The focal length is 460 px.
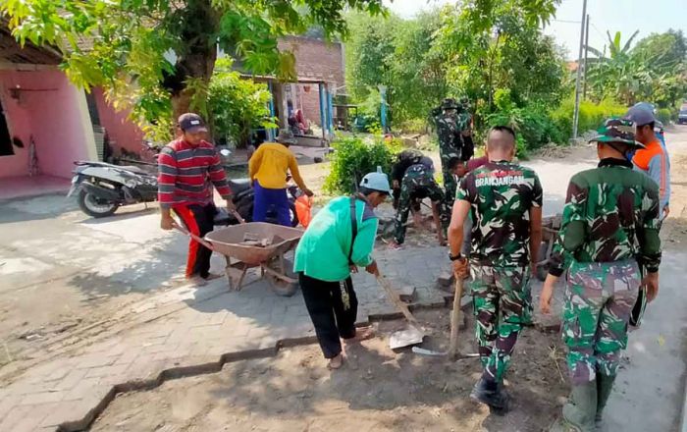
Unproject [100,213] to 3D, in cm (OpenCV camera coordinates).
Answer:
(-418, -4, 798)

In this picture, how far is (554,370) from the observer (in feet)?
10.5

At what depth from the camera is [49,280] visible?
536 centimetres

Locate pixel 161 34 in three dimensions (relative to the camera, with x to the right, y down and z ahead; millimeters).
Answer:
(-1758, -1748, 4477)

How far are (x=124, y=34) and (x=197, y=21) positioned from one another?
2.59 ft

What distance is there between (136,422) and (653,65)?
43524 mm

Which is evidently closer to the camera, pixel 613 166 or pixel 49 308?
pixel 613 166

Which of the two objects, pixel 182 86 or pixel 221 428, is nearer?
pixel 221 428

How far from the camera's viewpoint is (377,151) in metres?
8.45

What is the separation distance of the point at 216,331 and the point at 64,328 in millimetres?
1513

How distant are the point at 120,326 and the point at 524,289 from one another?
11.5ft

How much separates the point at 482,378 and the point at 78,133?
10600 millimetres

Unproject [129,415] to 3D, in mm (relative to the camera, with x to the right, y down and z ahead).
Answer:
(-1394, 1298, 3014)

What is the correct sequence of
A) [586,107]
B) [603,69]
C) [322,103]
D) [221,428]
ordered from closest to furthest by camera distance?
[221,428], [322,103], [586,107], [603,69]

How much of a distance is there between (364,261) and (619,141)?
167cm

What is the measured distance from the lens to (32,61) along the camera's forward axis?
977 cm

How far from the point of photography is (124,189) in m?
7.87

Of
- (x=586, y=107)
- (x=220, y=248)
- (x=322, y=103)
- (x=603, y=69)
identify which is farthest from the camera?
(x=603, y=69)

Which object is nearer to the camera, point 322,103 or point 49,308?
point 49,308

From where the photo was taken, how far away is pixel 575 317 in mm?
2484

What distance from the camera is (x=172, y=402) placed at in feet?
10.2

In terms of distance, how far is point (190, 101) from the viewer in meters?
5.48

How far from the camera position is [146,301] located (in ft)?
15.5
